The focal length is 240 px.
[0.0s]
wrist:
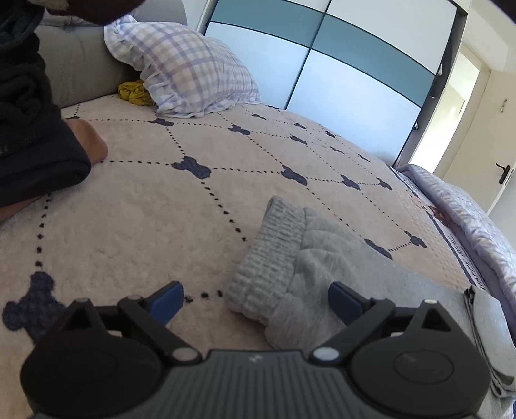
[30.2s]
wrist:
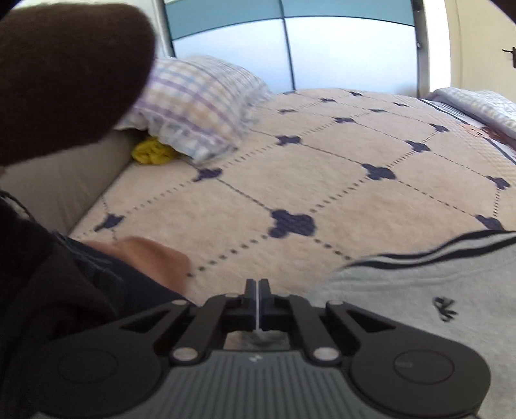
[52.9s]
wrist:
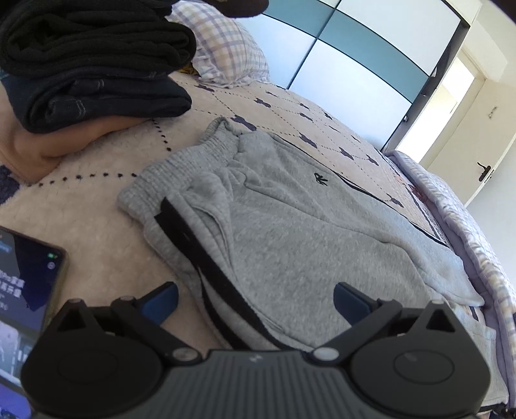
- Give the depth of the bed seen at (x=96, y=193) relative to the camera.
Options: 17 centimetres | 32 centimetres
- 17 centimetres
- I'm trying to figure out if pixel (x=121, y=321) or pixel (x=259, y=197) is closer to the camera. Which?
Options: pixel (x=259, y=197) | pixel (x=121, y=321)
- pixel (x=121, y=321)
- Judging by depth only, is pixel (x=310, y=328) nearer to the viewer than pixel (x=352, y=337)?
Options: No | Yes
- No
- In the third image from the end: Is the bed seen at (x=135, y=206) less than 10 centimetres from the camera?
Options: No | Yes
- No
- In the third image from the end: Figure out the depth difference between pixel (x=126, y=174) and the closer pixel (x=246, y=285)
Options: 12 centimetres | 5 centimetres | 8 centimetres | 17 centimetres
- 12 centimetres
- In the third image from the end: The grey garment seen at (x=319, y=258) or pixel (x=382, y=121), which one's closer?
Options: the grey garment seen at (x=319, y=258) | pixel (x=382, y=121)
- the grey garment seen at (x=319, y=258)
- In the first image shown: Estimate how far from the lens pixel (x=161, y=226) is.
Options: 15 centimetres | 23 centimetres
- 23 centimetres
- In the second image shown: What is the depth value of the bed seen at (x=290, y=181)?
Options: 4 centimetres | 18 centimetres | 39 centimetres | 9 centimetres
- 39 centimetres
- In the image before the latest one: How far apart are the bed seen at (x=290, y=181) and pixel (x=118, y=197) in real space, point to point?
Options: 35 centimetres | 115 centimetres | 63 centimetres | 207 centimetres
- 35 centimetres
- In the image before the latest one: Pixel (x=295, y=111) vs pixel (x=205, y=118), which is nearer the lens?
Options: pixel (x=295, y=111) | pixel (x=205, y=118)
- pixel (x=205, y=118)
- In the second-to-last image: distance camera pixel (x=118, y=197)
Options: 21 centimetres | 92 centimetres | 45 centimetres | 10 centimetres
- 45 centimetres
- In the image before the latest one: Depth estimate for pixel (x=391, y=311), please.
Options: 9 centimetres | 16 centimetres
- 16 centimetres
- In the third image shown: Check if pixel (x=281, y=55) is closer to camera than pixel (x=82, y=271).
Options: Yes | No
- No
